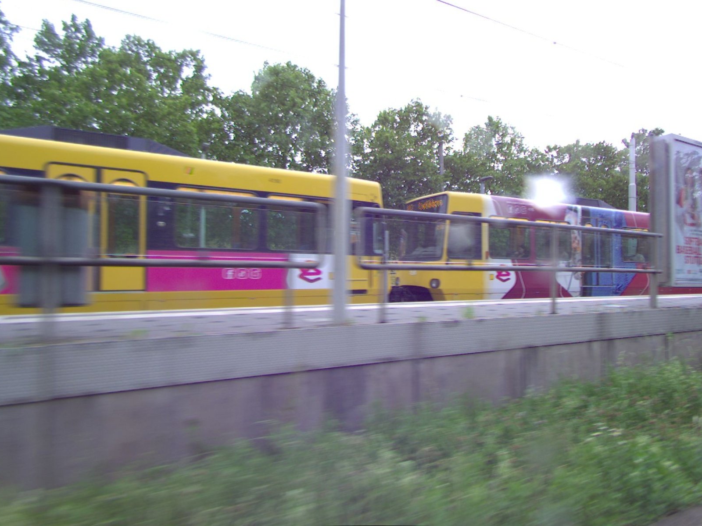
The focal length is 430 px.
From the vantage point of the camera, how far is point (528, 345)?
13.0 ft

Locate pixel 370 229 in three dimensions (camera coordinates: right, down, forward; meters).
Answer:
(0.15, -0.25, 3.37)

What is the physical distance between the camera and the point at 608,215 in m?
13.4

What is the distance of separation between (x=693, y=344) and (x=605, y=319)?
184 centimetres

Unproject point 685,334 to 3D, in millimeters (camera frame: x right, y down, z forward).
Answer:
(4222, 864, 5178)

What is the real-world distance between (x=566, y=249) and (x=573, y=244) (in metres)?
0.23

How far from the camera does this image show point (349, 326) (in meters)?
3.19

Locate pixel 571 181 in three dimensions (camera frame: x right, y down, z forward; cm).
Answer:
(2105, -751, 4013)

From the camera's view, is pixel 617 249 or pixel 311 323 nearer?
pixel 311 323

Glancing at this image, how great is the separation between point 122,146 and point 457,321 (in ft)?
23.4

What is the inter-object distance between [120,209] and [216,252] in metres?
5.80

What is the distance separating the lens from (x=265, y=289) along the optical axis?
8.75 metres

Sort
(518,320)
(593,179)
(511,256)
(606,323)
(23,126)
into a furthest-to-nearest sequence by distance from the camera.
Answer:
(593,179) → (511,256) → (23,126) → (606,323) → (518,320)

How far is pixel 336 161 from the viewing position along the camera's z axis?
3.28 m

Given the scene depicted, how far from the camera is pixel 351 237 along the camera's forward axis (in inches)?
131

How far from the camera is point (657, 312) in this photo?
16.0 ft

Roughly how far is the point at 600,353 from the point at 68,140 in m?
8.78

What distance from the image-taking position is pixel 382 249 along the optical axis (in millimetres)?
9410

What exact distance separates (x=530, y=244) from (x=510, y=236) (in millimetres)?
2913

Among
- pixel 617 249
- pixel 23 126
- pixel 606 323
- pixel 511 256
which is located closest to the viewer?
pixel 606 323

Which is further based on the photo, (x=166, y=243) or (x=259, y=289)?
(x=259, y=289)

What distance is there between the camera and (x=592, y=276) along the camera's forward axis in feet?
42.5

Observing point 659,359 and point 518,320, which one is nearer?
point 518,320
